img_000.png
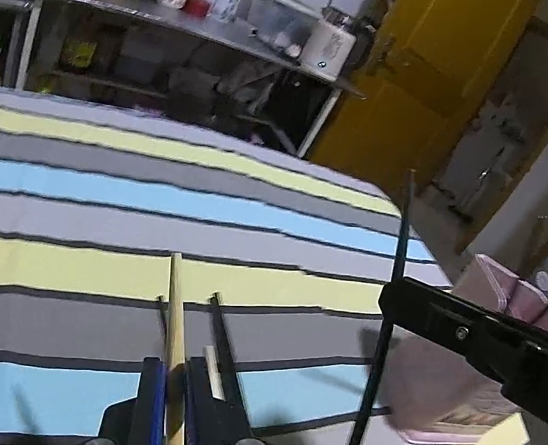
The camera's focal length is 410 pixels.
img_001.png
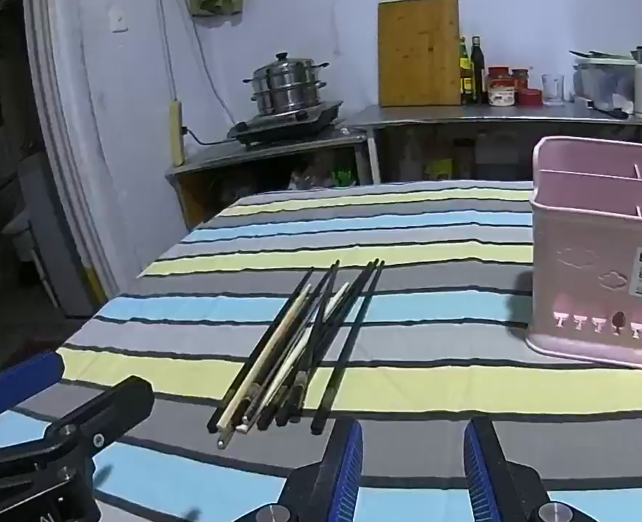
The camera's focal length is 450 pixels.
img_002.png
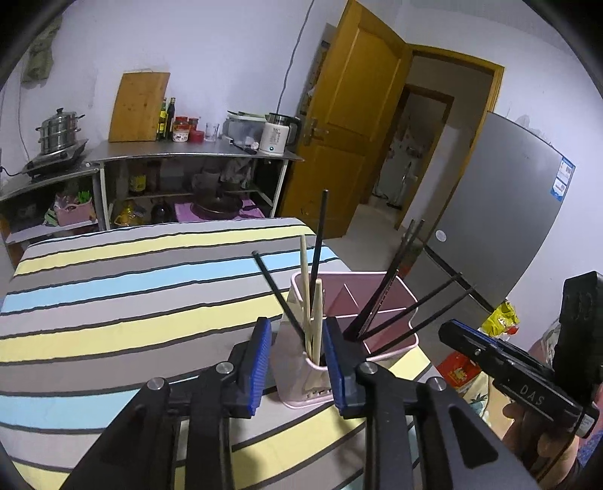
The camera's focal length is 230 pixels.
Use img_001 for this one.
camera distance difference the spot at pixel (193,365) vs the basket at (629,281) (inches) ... 5.4
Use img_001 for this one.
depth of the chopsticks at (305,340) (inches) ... 14.3
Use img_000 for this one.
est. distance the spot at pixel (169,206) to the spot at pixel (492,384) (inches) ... 12.9
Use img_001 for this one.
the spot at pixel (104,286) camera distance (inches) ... 58.4
